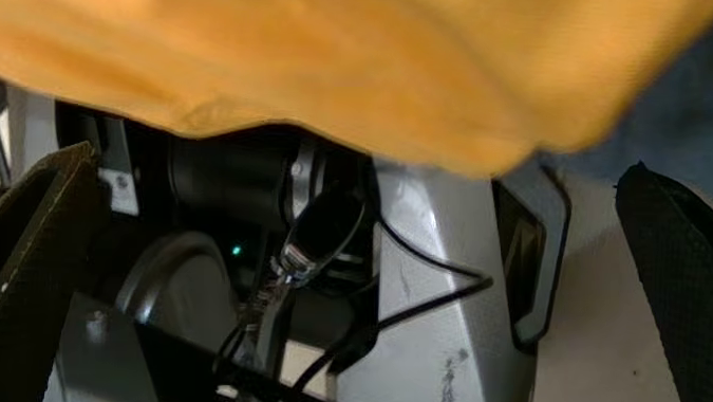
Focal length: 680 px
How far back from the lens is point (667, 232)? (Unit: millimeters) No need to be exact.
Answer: About 108 mm.
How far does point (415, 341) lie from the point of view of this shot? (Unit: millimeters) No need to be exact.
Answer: About 595 mm.
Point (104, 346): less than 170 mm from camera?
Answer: No.
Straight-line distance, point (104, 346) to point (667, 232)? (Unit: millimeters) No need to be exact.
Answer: About 251 mm.
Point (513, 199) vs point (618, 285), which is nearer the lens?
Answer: Point (513, 199).
